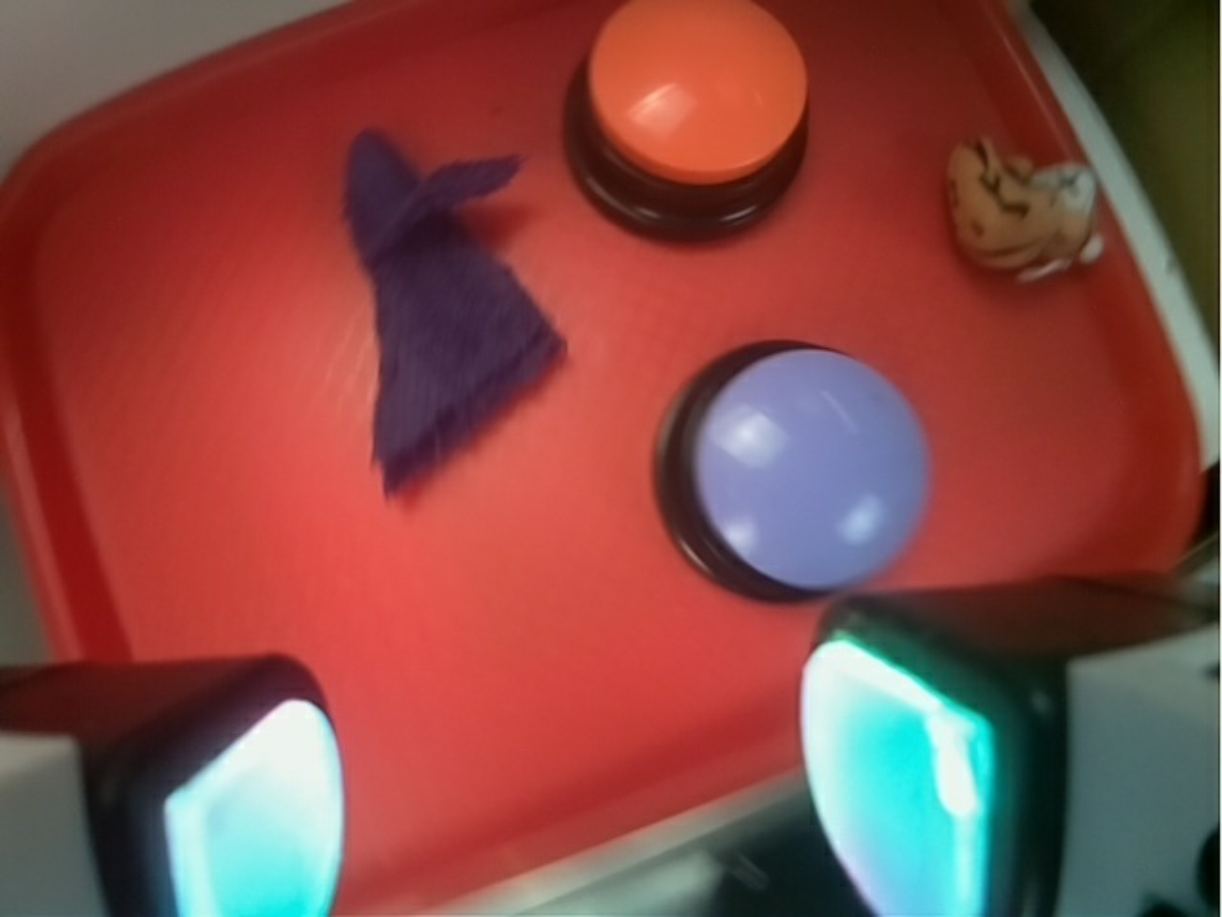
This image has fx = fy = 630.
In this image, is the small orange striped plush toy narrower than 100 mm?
yep

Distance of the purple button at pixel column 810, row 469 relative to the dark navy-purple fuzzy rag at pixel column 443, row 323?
about 125 mm

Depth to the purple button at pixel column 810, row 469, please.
about 186 mm

